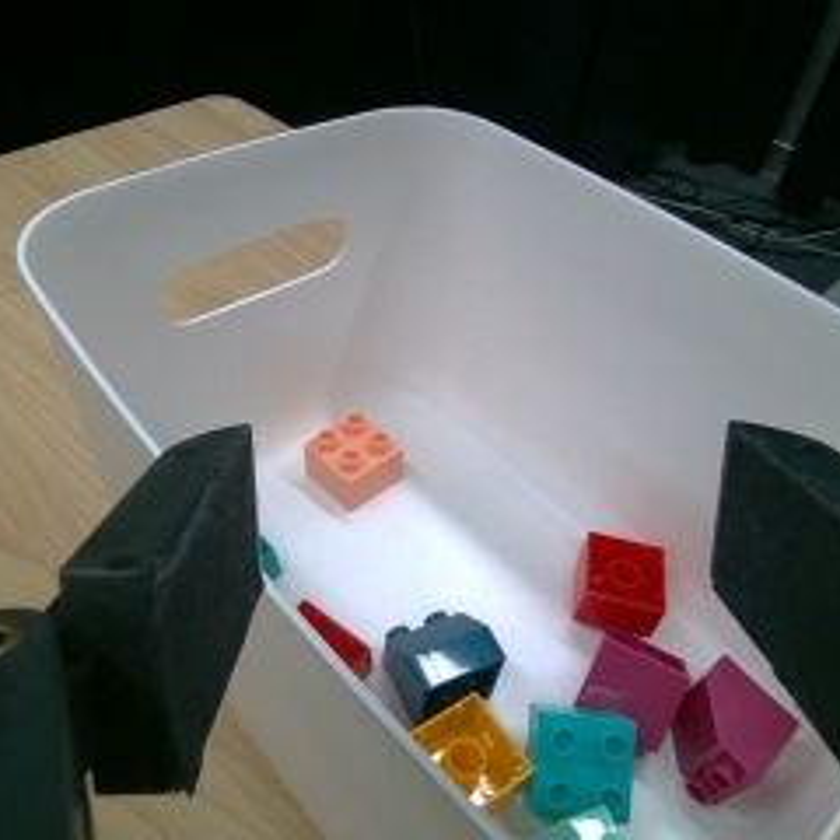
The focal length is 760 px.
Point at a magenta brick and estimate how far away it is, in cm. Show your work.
Location: (638, 680)
Opposite edges: (591, 674), (673, 711)
Size in the image = sqrt((673 - 591)^2 + (711 - 674)^2) = 90 px
Real size ≈ 2.9 cm
Depth = focal length * real size / size in the image = 760 * 2.9 / 90 = 24.5 cm
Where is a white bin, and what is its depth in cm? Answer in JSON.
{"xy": [554, 337], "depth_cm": 30.7}
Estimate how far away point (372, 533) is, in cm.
32.6
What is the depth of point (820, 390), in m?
0.232
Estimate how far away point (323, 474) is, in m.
0.329
